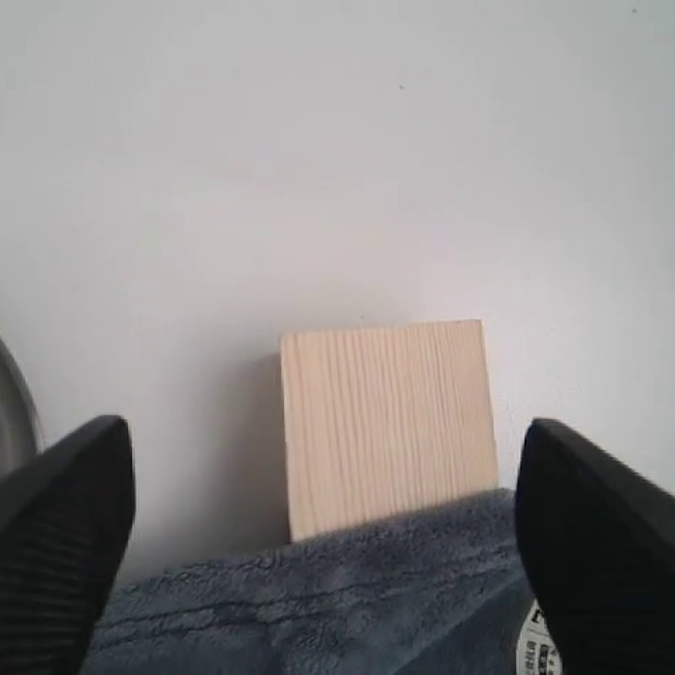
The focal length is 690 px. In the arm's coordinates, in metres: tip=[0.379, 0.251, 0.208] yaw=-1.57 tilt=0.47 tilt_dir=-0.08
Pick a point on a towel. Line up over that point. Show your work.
Towel: at (414, 594)
Where the gripper would land: (297, 441)
Error right in the image ~ 0.043 m
Error up in the image ~ -0.051 m
Image right, in the arm's axes = (cos(yaw), sin(yaw)) = (cos(-1.57), sin(-1.57)) = (0.001, -1.000)
Image up, in the arm's axes = (-sin(yaw), cos(yaw)) = (1.000, 0.001)
Move = error right * image right + error up * image up = 0.043 * (0.001, -1.000) + (-0.051) * (1.000, 0.001) = (-0.051, -0.043) m
Goal = tip + move = (0.379, 0.251) + (-0.051, -0.043) = (0.328, 0.208) m
Distance to move = sqrt((-0.051)**2 + (-0.043)**2) = 0.067 m
Already lined up (within 0.02 m)? 0.067 >= 0.02, so no
